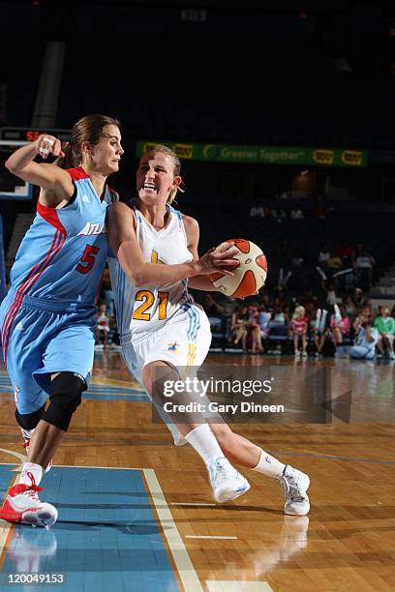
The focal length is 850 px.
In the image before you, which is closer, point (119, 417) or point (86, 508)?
point (86, 508)

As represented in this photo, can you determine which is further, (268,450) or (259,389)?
(259,389)

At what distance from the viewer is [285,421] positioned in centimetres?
872

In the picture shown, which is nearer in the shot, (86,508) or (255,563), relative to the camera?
(255,563)

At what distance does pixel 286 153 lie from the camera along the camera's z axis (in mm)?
30141

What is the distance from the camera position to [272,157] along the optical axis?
3016 centimetres

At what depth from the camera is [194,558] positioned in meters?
3.67

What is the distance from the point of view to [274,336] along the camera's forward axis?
70.7 feet

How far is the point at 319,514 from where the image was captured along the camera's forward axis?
15.2 feet

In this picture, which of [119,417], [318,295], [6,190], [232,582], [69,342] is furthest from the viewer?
[318,295]

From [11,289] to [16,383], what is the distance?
480 mm

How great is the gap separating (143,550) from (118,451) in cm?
272

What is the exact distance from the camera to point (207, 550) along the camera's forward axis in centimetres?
380

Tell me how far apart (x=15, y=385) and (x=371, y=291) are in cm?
2227

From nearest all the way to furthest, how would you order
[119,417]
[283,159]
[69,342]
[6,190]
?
[69,342], [119,417], [6,190], [283,159]

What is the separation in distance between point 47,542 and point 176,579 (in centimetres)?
75

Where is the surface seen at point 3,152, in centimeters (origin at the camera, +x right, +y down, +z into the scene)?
(-379, -281, 1656)

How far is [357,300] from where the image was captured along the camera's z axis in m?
23.5

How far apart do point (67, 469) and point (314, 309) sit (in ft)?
53.8

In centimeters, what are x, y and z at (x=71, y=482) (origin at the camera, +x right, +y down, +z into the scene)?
(-77, 114, 518)

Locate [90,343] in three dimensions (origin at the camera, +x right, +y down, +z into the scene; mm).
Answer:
(-535, 240, 4242)

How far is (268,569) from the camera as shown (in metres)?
3.56

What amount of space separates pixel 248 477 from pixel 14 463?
5.17 ft
